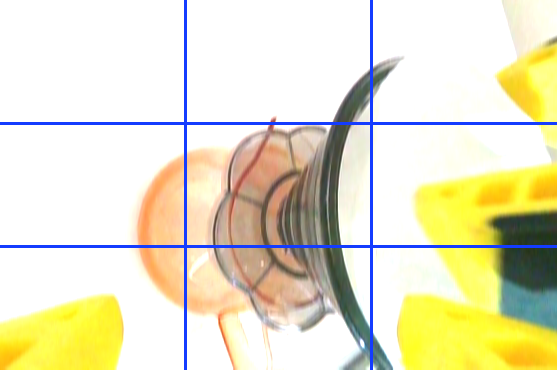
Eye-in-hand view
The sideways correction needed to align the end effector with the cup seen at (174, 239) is 51 millimetres left.
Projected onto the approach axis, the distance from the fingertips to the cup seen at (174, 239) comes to 129 millimetres.
